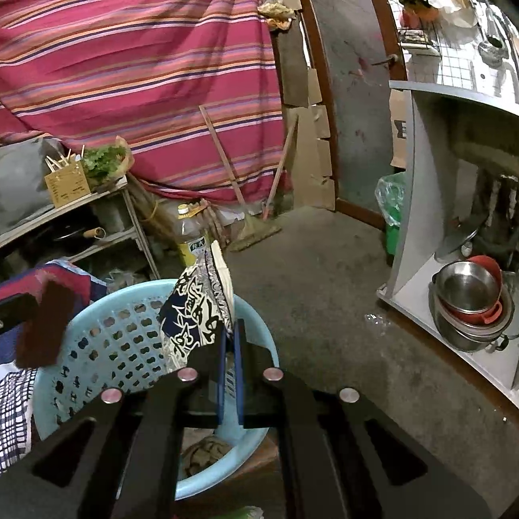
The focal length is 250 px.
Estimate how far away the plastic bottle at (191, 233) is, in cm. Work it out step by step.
Real size ≈ 14.4 cm
Opposite edges: (177, 237), (206, 230)
Size in pixels = √((206 - 177)² + (237 - 230)²) = 30 px
Depth = focal length · real size / size in pixels = 250 · 14.4 / 30 = 120.0 cm
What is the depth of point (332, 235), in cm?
129.7
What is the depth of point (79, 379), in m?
0.241
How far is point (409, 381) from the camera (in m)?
0.529
